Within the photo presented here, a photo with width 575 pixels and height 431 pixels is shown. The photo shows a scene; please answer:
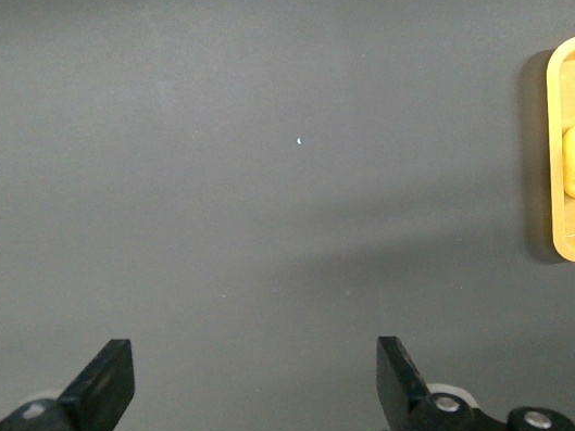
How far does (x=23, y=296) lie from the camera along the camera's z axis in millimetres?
540

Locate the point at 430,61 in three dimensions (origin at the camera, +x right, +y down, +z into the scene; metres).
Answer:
(0.166, -0.179, 0.483)

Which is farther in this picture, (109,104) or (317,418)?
(317,418)

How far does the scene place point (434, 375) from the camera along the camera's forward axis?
57.5cm

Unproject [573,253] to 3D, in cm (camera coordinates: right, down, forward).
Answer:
(34.7, 4.6, 51.3)

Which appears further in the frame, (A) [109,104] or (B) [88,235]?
(B) [88,235]

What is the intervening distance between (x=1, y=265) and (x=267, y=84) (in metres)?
0.41

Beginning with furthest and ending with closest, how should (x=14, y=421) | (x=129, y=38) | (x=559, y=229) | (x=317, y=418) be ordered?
(x=317, y=418), (x=559, y=229), (x=129, y=38), (x=14, y=421)

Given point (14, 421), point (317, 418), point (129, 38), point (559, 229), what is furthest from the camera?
point (317, 418)

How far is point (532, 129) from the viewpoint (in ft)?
1.65

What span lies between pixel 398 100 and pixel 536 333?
0.36 m

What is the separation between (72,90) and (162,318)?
11.89 inches

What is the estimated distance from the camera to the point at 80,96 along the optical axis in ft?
1.59

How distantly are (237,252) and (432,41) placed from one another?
0.34 metres

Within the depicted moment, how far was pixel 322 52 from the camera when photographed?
1.572ft

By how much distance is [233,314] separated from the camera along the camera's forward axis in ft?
1.80

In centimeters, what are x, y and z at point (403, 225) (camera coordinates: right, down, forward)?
(14.5, 1.2, 52.7)

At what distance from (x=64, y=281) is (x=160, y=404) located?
0.693ft

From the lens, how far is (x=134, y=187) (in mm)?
510

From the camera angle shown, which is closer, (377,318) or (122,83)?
(122,83)

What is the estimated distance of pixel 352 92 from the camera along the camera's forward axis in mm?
490

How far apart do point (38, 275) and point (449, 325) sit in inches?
21.13

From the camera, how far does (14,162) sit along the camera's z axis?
1.642ft
